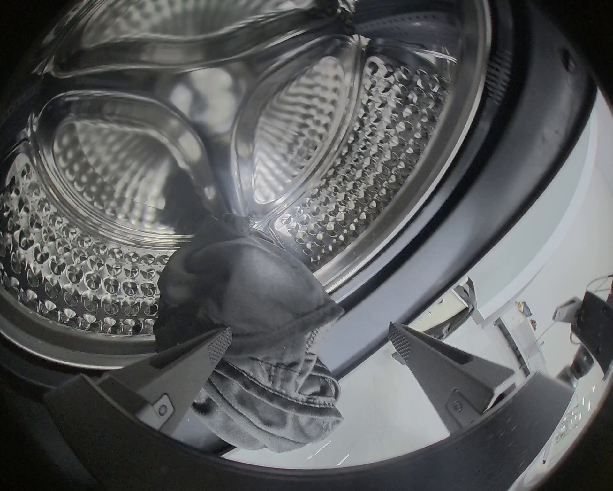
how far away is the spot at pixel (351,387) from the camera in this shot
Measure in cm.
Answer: Estimated at 38.3 centimeters.
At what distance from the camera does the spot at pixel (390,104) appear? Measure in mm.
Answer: Close to 191 millimeters.
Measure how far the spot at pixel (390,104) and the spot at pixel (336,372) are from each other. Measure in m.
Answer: Around 0.353 meters.
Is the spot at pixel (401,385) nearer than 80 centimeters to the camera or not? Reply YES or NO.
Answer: YES
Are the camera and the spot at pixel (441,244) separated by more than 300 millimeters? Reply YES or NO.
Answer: NO
